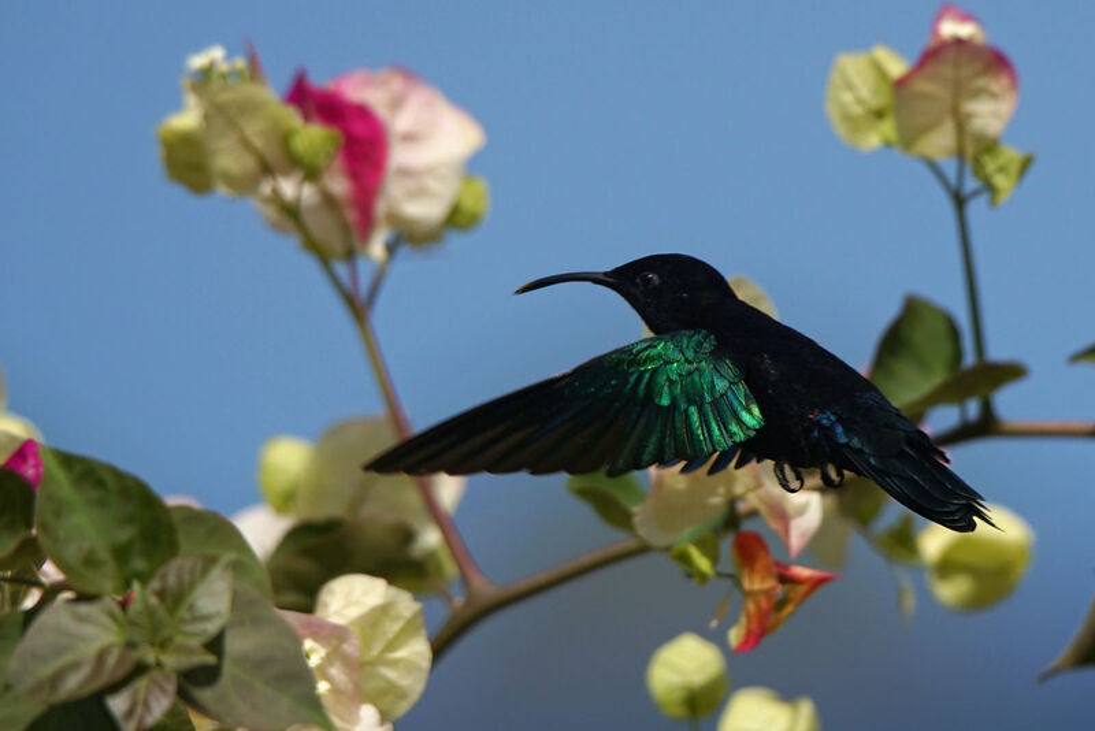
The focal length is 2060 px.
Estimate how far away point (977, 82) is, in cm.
51.0
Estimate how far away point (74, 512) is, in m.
0.370
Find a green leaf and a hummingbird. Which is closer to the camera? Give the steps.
Green leaf: at (341, 556), depth ≈ 49.4 cm
Hummingbird: at (700, 401), depth ≈ 35.1 cm
Depths: 35.1 < 49.4
Answer: hummingbird
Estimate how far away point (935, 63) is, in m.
0.508
